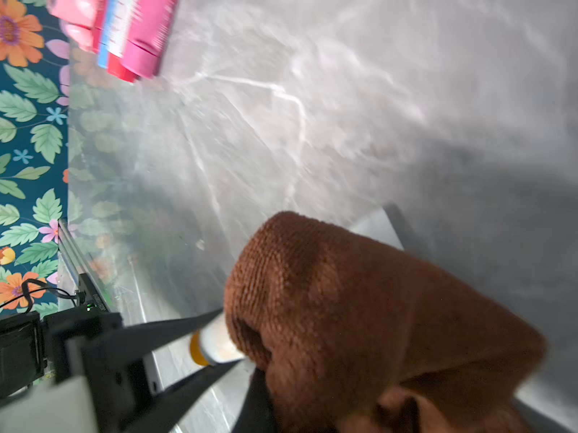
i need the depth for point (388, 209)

12cm

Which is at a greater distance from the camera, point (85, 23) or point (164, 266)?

Point (85, 23)

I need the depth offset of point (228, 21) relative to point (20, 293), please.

-39cm

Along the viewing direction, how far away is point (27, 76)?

46cm

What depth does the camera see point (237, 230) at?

19cm

